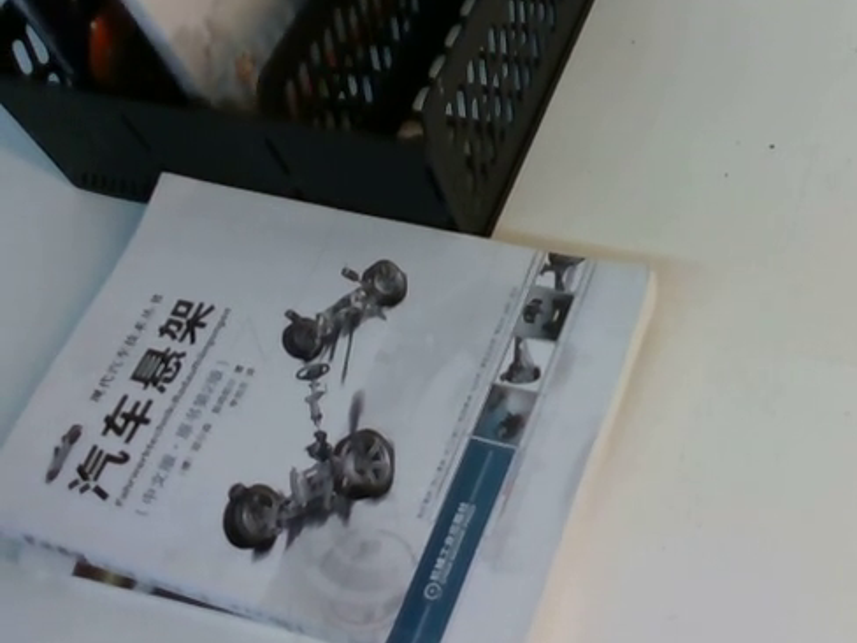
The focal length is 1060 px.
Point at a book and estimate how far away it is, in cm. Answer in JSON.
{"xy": [318, 422], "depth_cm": 45.8}
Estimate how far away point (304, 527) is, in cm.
43.4
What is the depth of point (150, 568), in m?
0.437
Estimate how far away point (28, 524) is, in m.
0.458
